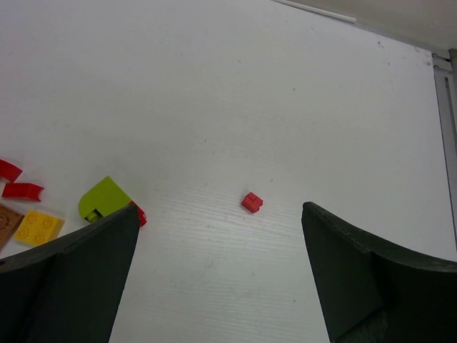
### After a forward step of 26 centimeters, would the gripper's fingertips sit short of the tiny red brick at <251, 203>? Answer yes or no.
No

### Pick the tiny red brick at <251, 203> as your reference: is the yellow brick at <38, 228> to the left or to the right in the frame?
left

